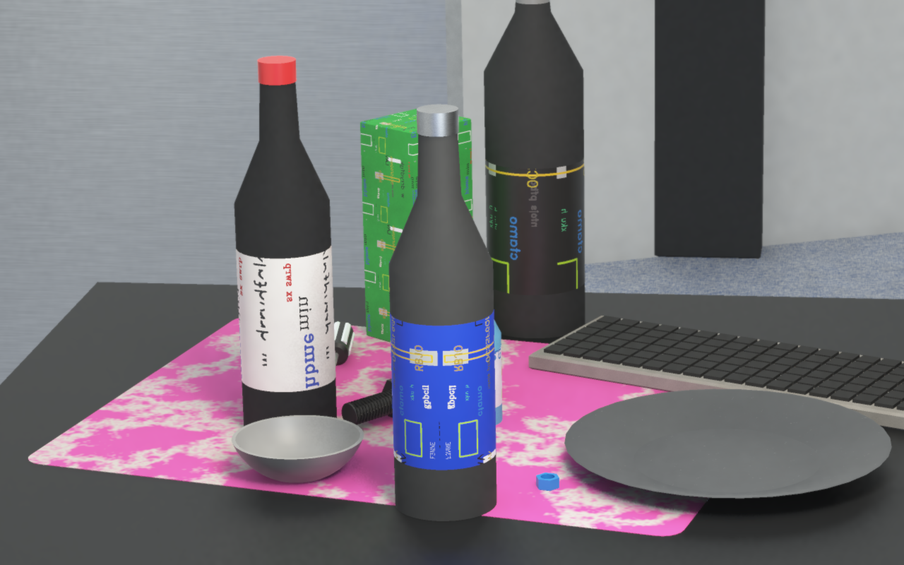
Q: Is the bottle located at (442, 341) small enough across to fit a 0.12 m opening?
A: Yes
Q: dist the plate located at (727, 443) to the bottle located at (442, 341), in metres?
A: 0.30 m
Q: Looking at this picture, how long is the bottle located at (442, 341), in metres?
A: 0.31 m
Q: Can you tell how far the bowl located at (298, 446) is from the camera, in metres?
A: 2.16 m
